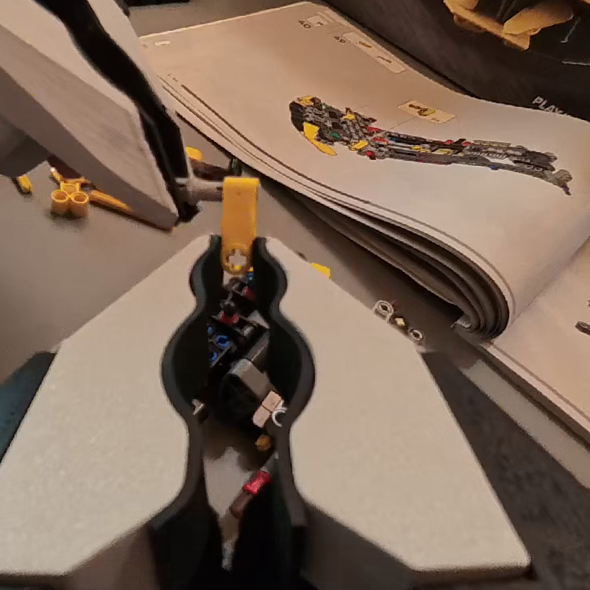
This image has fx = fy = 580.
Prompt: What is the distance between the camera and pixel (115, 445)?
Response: 77 millimeters

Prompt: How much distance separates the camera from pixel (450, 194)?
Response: 293 millimeters

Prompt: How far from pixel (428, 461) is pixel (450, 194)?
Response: 234 millimeters

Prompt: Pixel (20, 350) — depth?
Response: 198 millimeters

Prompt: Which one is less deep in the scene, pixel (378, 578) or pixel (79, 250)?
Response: Pixel (378, 578)

